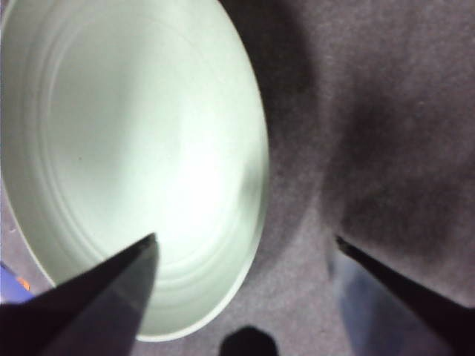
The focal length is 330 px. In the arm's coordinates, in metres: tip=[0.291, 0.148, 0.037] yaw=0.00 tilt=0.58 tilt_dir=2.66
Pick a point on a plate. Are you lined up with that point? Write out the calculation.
Plate: at (112, 148)
Going straight down, the gripper lands at: (253, 236)
Offset right in the picture ≈ -0.100 m
Offset up in the picture ≈ 0.034 m
Picture right, in the arm's axes = (cos(yaw), sin(yaw)) = (cos(0.00), sin(0.00)) = (1.000, 0.000)
Picture up, in the arm's axes = (-sin(yaw), cos(yaw)) = (0.000, 1.000)
Move = offset right · picture right + offset up · picture up = -0.100 · (1.000, 0.000) + 0.034 · (0.000, 1.000) = (-0.100, 0.034) m
Goal = tip + move = (0.291, 0.148) + (-0.100, 0.034) = (0.191, 0.182) m
Distance to move = √((-0.100)² + 0.034²) = 0.106 m
Lined up (within 0.02 m)? 0.106 ≥ 0.02, so no
